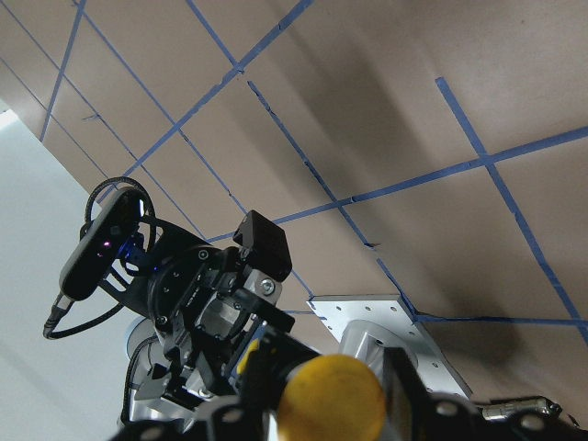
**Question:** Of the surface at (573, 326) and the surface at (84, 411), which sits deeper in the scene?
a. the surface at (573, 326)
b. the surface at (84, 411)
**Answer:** b. the surface at (84, 411)

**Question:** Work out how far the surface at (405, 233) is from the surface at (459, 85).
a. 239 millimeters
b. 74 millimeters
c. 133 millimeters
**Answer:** a. 239 millimeters

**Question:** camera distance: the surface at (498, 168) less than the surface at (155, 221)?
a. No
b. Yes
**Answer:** a. No

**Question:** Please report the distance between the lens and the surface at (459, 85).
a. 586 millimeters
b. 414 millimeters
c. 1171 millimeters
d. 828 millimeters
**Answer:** b. 414 millimeters

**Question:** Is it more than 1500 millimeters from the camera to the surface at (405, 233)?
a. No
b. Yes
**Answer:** a. No

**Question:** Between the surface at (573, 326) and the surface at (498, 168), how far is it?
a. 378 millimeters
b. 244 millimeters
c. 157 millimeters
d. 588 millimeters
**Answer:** b. 244 millimeters

